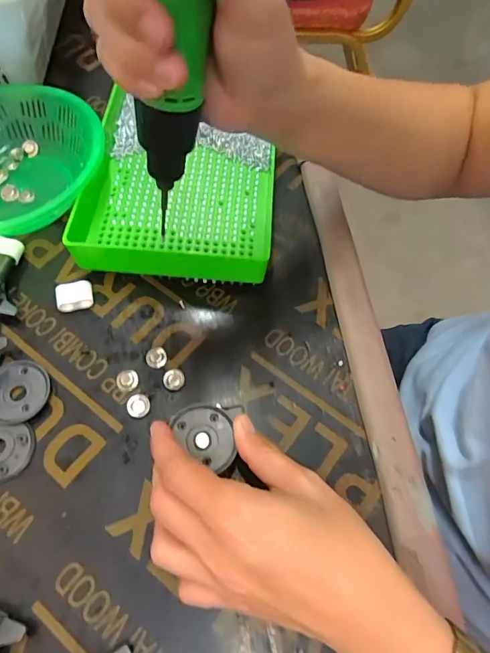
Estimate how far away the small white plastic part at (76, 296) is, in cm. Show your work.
Edges: (55, 300), (92, 293)
Physical size ≈ 2.8 cm
Apparent size = √((92 - 55)² + (300 - 293)²) = 38 px
Focal length ≈ 440 px
Distance from the camera = focal length × physical size / apparent size = 440 × 2.8 / 38 = 32.4 cm
